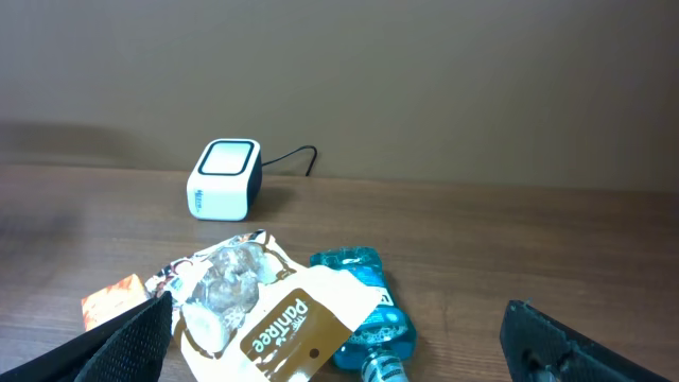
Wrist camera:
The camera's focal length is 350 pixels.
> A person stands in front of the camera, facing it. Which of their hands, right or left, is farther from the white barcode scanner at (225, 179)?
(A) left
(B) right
A
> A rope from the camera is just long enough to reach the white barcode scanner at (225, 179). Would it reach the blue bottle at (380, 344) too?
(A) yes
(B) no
A
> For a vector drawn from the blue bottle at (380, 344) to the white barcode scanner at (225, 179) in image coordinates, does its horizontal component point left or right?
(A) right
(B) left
B
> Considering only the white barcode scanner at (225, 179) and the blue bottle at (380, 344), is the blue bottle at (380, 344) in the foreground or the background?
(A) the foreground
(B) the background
A
